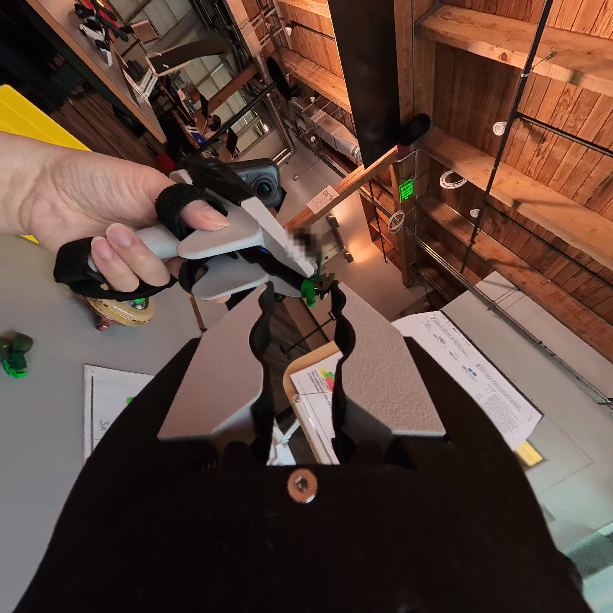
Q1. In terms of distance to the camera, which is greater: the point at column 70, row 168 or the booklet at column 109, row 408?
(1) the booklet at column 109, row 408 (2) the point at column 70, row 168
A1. (1) the booklet at column 109, row 408

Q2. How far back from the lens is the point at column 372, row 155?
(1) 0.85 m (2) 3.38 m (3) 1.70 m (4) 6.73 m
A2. (2) 3.38 m

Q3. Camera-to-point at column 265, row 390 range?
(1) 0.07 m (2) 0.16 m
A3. (1) 0.07 m

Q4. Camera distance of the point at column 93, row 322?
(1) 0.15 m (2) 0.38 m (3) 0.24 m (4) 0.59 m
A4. (2) 0.38 m

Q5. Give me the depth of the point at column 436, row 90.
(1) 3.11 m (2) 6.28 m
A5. (1) 3.11 m

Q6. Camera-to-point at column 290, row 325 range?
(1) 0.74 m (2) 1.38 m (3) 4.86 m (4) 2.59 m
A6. (3) 4.86 m

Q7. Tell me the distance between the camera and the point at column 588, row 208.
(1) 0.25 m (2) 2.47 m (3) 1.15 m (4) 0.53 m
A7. (2) 2.47 m

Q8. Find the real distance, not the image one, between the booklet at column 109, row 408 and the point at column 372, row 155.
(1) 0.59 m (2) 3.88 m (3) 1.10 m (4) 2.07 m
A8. (2) 3.88 m

